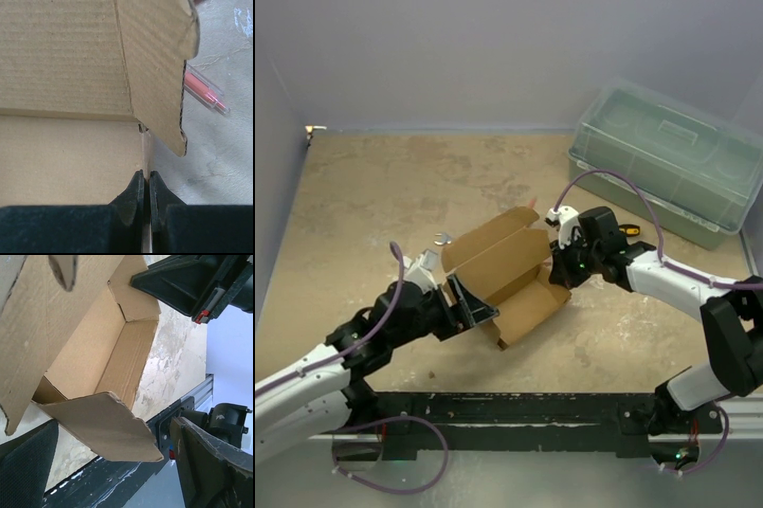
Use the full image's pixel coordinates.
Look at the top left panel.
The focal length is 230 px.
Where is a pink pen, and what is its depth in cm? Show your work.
Pixel: (204, 92)
Edge pixels: (198, 100), (212, 82)
Size in pixels = √((212 − 198)² + (100 − 82)²) = 23 px
Physical size ≈ 1.8 cm
Depth = focal length × physical size ÷ size in pixels = 230 × 1.8 ÷ 23 = 18.0 cm
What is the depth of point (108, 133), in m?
0.183
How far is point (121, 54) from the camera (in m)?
0.116
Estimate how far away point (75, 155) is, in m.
0.191
